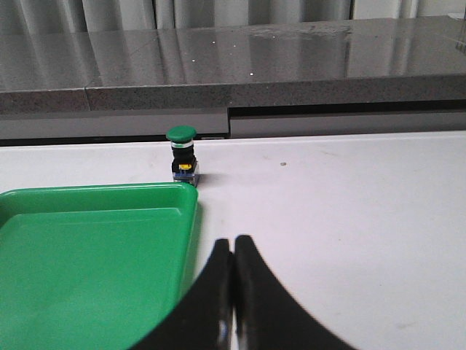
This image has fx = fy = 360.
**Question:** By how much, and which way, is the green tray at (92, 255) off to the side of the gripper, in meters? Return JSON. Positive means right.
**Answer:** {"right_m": -0.148}

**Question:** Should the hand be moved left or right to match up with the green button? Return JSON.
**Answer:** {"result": "left"}

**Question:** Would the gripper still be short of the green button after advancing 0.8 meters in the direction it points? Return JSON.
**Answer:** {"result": false}

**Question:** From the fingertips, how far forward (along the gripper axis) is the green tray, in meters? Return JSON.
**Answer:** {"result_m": 0.220}

